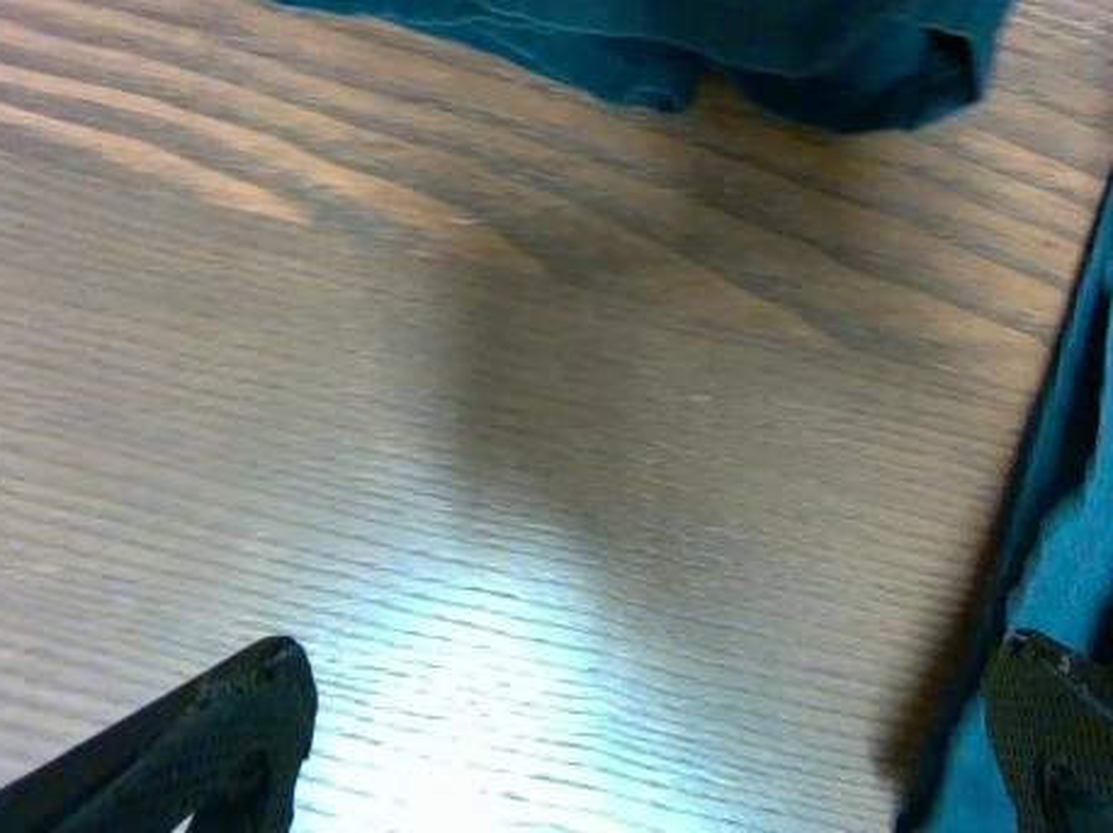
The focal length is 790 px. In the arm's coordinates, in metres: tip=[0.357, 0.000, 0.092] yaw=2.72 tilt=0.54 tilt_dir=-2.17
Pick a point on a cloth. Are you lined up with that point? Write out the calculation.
Cloth: pixel (849, 40)
Where the gripper would land: (603, 563)
Gap right in the image ≈ 0.050 m
Gap up in the image ≈ 0.118 m
Image right, in the arm's axes = (cos(yaw), sin(yaw)) = (cos(2.72), sin(2.72)) = (-0.912, 0.409)
Image up, in the arm's axes = (-sin(yaw), cos(yaw)) = (-0.409, -0.912)
Move = gap right × image right + gap up × image up = 0.050 × (-0.912, 0.409) + 0.118 × (-0.409, -0.912) = (-0.094, -0.087) m
New position = tip + move = (0.357, 0.000) + (-0.094, -0.087) = (0.263, -0.087) m
Length of the move = √((-0.094)² + (-0.087)²) = 0.128 m
Lined up (within 0.02 m)? 0.128 ≥ 0.02, so no
